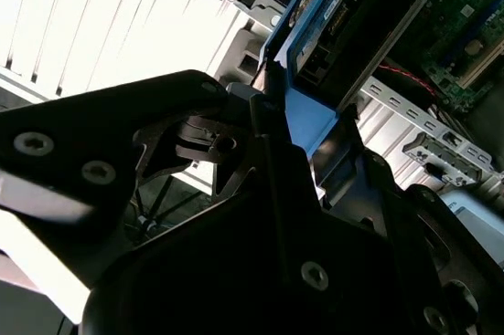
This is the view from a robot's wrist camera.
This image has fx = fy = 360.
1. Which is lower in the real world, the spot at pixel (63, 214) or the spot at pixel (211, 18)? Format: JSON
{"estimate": "spot at pixel (211, 18)"}
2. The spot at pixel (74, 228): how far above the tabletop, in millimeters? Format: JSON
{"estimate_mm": 439}
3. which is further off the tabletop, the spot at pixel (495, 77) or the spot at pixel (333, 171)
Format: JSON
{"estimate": "spot at pixel (333, 171)"}
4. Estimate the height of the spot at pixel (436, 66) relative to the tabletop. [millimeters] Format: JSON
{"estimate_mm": 16}
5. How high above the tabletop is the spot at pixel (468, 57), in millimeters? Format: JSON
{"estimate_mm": 20}
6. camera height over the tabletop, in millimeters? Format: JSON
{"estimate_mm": 484}
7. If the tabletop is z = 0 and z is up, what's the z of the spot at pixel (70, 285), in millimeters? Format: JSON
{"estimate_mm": 446}
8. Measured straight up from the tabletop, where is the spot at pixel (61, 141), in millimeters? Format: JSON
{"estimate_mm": 428}
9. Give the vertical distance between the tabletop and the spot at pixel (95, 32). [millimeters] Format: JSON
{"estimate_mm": 0}
